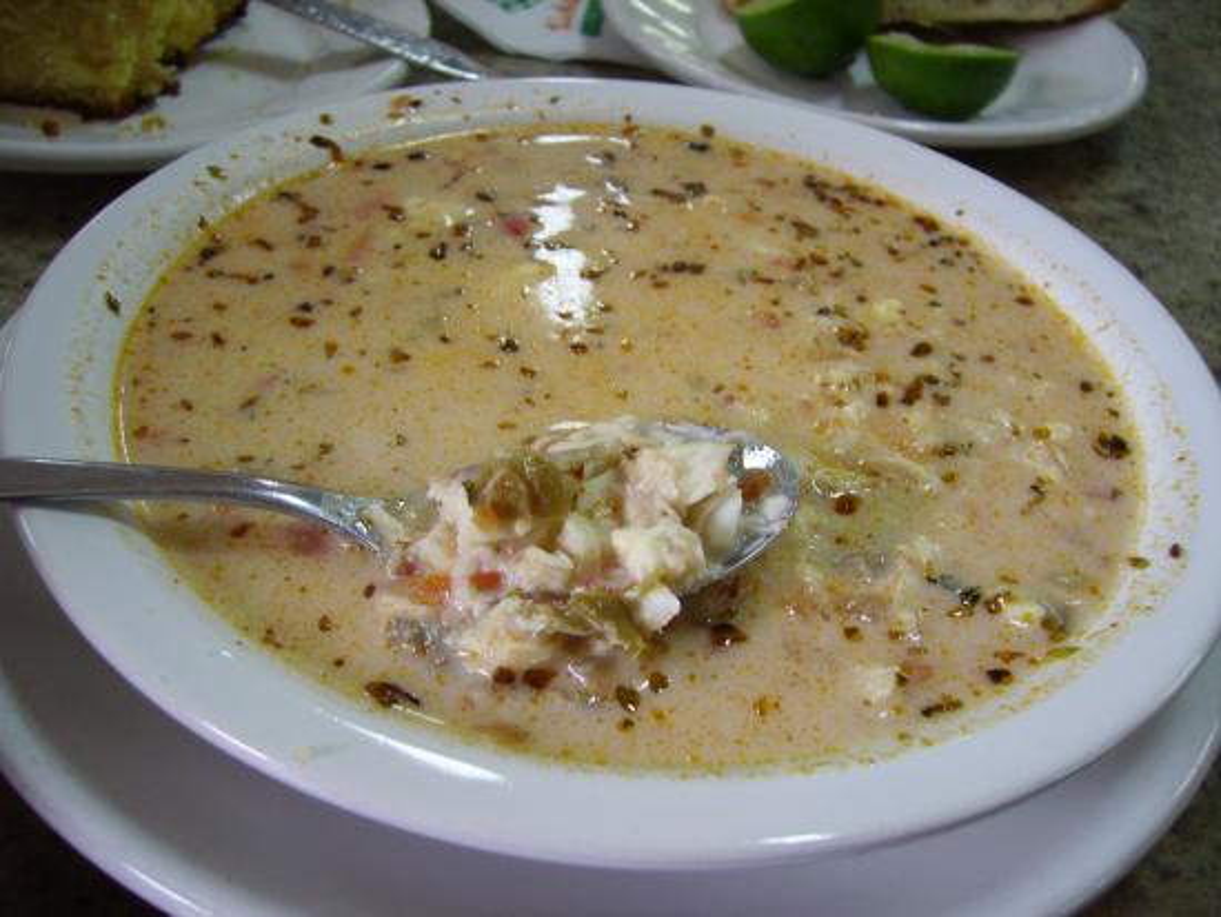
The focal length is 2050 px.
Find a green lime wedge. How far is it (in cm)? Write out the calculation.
Position in the image: (940, 74)
Endpoints: (869, 61), (1006, 83)
Size in pixels = √((1006 − 869)² + (83 − 61)²) = 139 px
True size ≈ 4.2 cm
Distance = focal length × true size / size in pixels = 2050 × 4.2 / 139 = 61.9 cm
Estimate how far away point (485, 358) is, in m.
0.461
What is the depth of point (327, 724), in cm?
36.9
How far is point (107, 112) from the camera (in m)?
0.595
